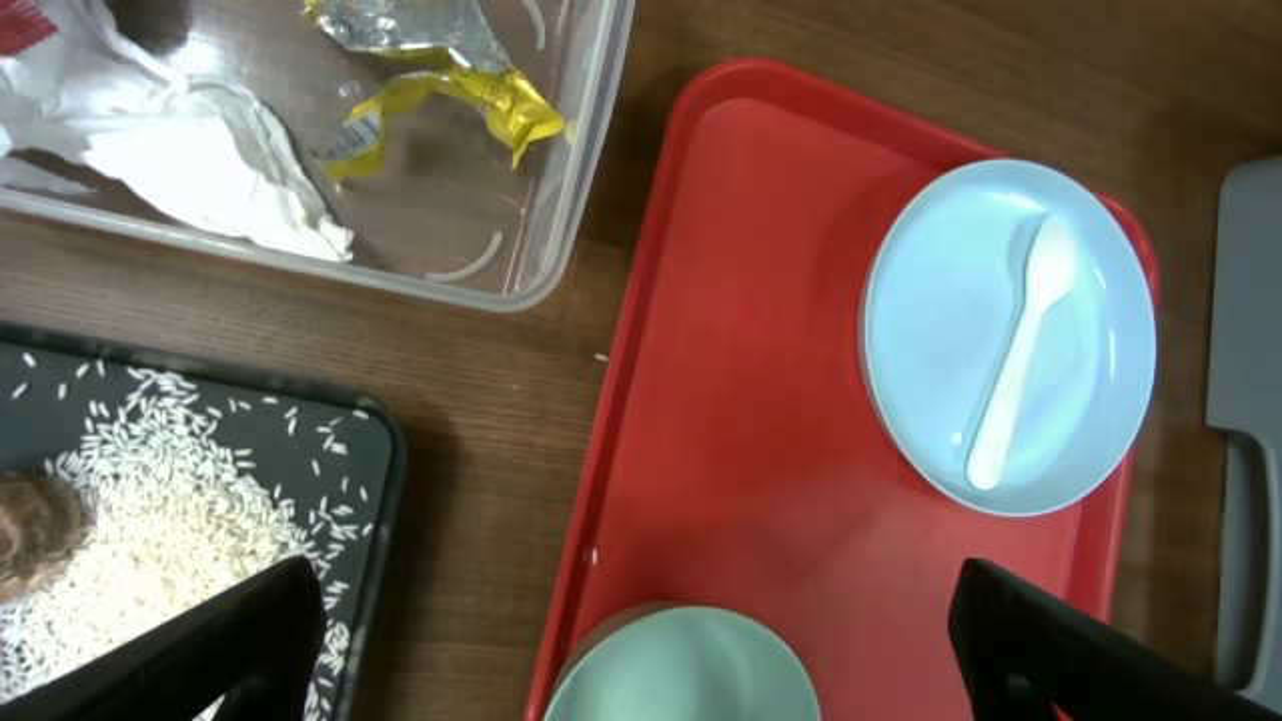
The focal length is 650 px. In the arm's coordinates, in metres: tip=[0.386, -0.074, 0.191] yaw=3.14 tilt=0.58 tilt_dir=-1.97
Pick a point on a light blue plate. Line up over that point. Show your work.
Light blue plate: pixel (946, 281)
Spot straight below the gripper: (526, 469)
Error right in the picture ≈ 0.218 m
Error up in the picture ≈ 0.097 m
Picture right, in the arm's axes = (cos(yaw), sin(yaw)) = (cos(3.14), sin(3.14)) = (-1.000, 0.002)
Picture up, in the arm's axes = (-sin(yaw), cos(yaw)) = (-0.002, -1.000)
Move = error right · picture right + error up · picture up = 0.218 · (-1.000, 0.002) + 0.097 · (-0.002, -1.000) = (-0.218, -0.097) m
New position = tip + move = (0.386, -0.074) + (-0.218, -0.097) = (0.168, -0.171) m
Length of the move = √((-0.218)² + (-0.097)²) = 0.239 m
Lined up to begin with (within 0.02 m)? 0.239 ≥ 0.02, so no
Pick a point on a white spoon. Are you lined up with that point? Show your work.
White spoon: pixel (1052, 257)
Spot straight below the gripper: (526, 469)
Error right in the picture ≈ 0.283 m
Error up in the picture ≈ 0.112 m
Picture right, in the arm's axes = (cos(yaw), sin(yaw)) = (cos(3.14), sin(3.14)) = (-1.000, 0.002)
Picture up, in the arm's axes = (-sin(yaw), cos(yaw)) = (-0.002, -1.000)
Move = error right · picture right + error up · picture up = 0.283 · (-1.000, 0.002) + 0.112 · (-0.002, -1.000) = (-0.283, -0.111) m
New position = tip + move = (0.386, -0.074) + (-0.283, -0.111) = (0.103, -0.185) m
Length of the move = √((-0.283)² + (-0.111)²) = 0.304 m
Lined up (within 0.02 m)? 0.304 ≥ 0.02, so no
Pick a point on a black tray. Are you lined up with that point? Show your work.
Black tray: pixel (43, 421)
Spot straight below the gripper: (526, 469)
Error right in the picture ≈ -0.182 m
Error up in the picture ≈ 0.021 m
Picture right, in the arm's axes = (cos(yaw), sin(yaw)) = (cos(3.14), sin(3.14)) = (-1.000, 0.002)
Picture up, in the arm's axes = (-sin(yaw), cos(yaw)) = (-0.002, -1.000)
Move = error right · picture right + error up · picture up = -0.182 · (-1.000, 0.002) + 0.021 · (-0.002, -1.000) = (0.182, -0.021) m
New position = tip + move = (0.386, -0.074) + (0.182, -0.021) = (0.568, -0.095) m
Length of the move = √(0.182² + (-0.021)²) = 0.183 m
Lined up (within 0.02 m)? 0.183 ≥ 0.02, so no
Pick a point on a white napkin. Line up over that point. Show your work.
White napkin: pixel (171, 131)
Spot straight below the gripper: (526, 469)
Error right in the picture ≈ -0.135 m
Error up in the picture ≈ 0.129 m
Picture right, in the arm's axes = (cos(yaw), sin(yaw)) = (cos(3.14), sin(3.14)) = (-1.000, 0.002)
Picture up, in the arm's axes = (-sin(yaw), cos(yaw)) = (-0.002, -1.000)
Move = error right · picture right + error up · picture up = -0.135 · (-1.000, 0.002) + 0.129 · (-0.002, -1.000) = (0.135, -0.129) m
New position = tip + move = (0.386, -0.074) + (0.135, -0.129) = (0.521, -0.203) m
Length of the move = √(0.135² + (-0.129)²) = 0.187 m
Lined up to begin with (within 0.02 m)? 0.187 ≥ 0.02, so no
